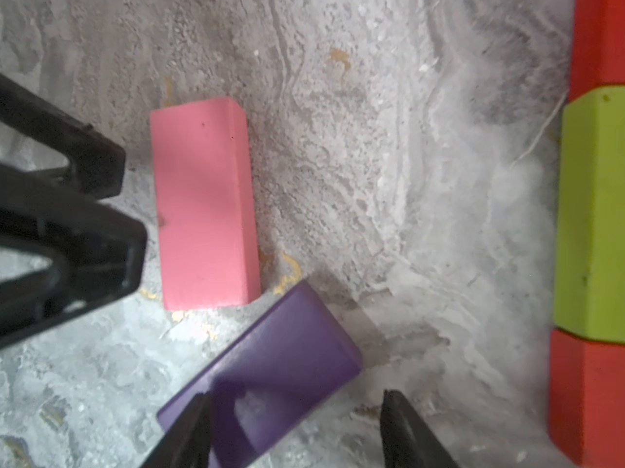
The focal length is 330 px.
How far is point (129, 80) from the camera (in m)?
0.121
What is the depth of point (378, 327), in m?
0.104
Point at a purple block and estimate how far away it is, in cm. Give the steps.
Location: (291, 361)
Endpoints: (225, 350), (291, 429)
Apparent size = √((291 - 225)² + (429 - 350)²) = 103 px
Physical size ≈ 2.8 cm
Depth = focal length · physical size / apparent size = 330 · 2.8 / 103 = 9.0 cm
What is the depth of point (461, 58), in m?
0.102
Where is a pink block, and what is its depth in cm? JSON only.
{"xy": [210, 273], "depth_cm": 9.8}
